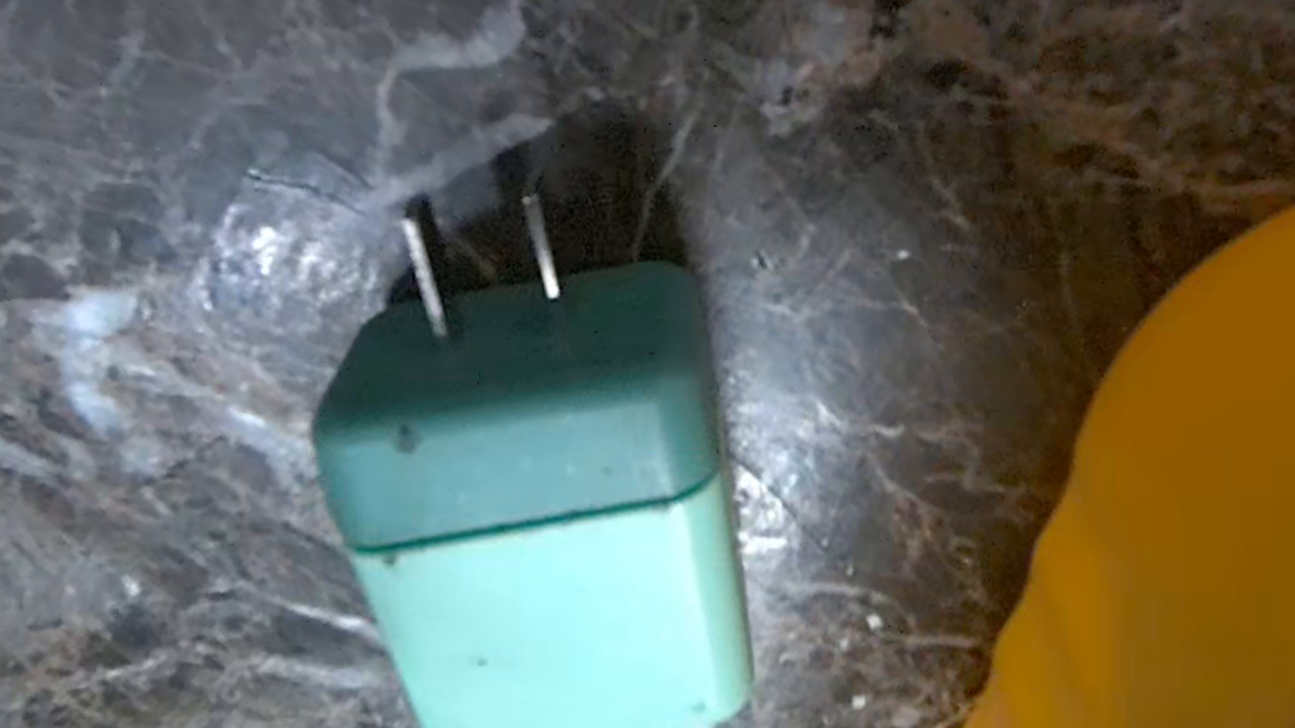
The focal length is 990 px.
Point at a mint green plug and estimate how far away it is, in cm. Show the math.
Location: (514, 444)
Opposite edges: (346, 540), (726, 479)
Apparent size = √((726 − 346)² + (540 − 479)²) = 385 px
Physical size ≈ 3.9 cm
Depth = focal length × physical size / apparent size = 990 × 3.9 / 385 = 10.0 cm
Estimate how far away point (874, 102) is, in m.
0.116
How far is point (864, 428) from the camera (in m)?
0.131
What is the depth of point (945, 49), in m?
0.114
